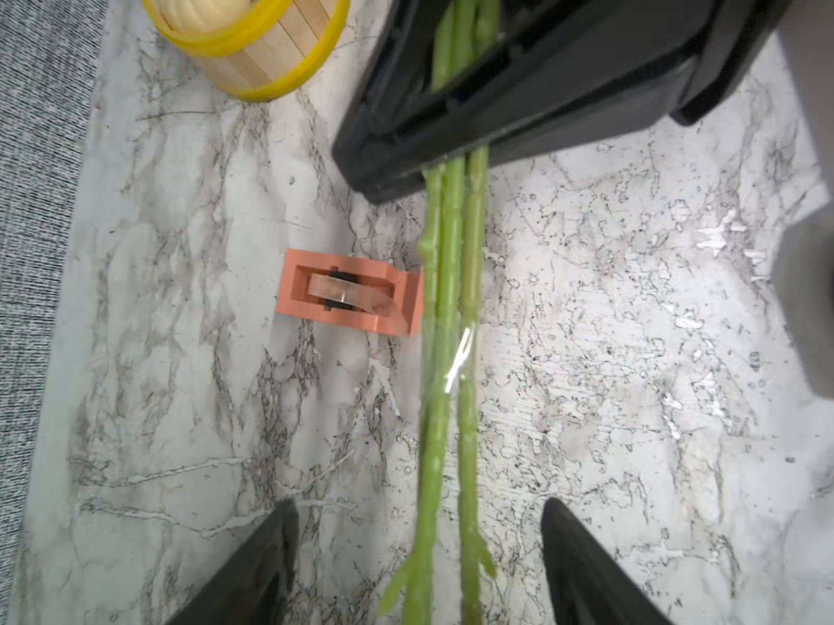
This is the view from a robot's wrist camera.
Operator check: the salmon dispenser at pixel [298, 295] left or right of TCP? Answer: left
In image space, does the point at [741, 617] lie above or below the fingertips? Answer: Below
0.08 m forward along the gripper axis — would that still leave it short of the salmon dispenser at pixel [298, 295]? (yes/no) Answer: Yes
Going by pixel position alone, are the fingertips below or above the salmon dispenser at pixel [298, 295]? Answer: Below
